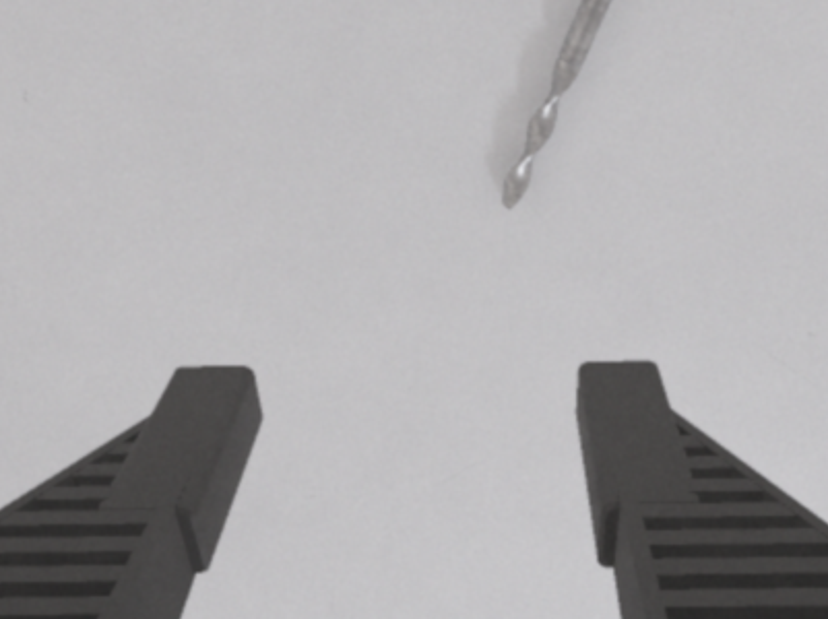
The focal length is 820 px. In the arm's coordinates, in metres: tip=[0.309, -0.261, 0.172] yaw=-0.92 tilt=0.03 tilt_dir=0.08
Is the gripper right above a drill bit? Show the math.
Drill bit: pixel (572, 52)
Where the gripper would land: (437, 189)
Error right in the image ≈ 0.027 m
Error up in the image ≈ 0.029 m
Image right, in the arm's axes = (cos(yaw), sin(yaw)) = (cos(-0.92), sin(-0.92)) = (0.606, -0.796)
Image up, in the arm's axes = (-sin(yaw), cos(yaw)) = (0.796, 0.606)
Move = error right * image right + error up * image up = 0.027 * (0.606, -0.796) + 0.029 * (0.796, 0.606) = (0.039, -0.004) m
Target = tip + move = (0.309, -0.261) + (0.039, -0.004) = (0.348, -0.265) m
Distance to move = sqrt(0.039^2 + (-0.004)^2) = 0.039 m
Lined up (within 0.02 m)? 0.039 >= 0.02, so no
